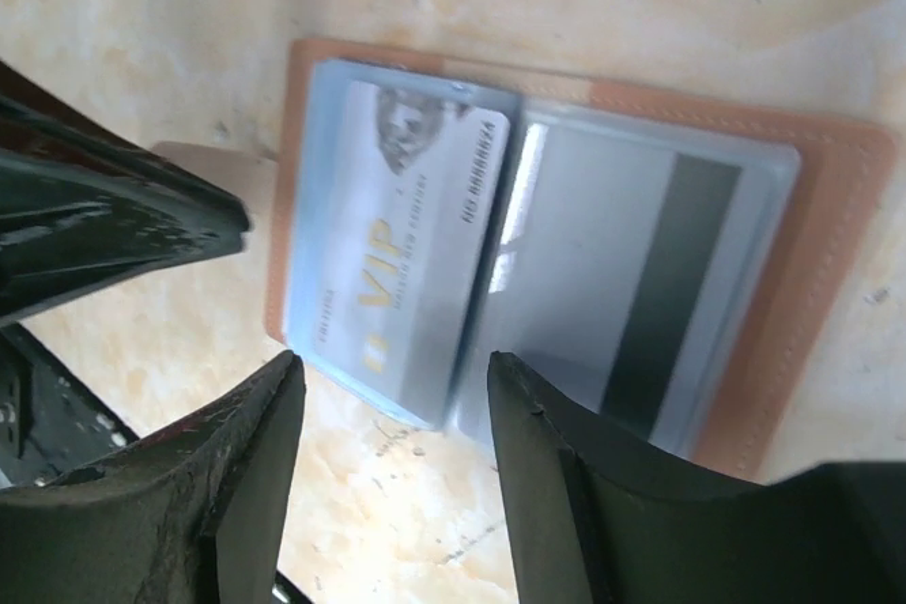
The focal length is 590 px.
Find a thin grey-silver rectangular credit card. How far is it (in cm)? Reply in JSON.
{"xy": [640, 206], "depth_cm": 12.8}
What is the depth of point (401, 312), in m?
0.167
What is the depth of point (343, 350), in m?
0.182
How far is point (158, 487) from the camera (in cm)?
6.7
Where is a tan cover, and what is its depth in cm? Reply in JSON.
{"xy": [844, 147], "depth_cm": 11.2}
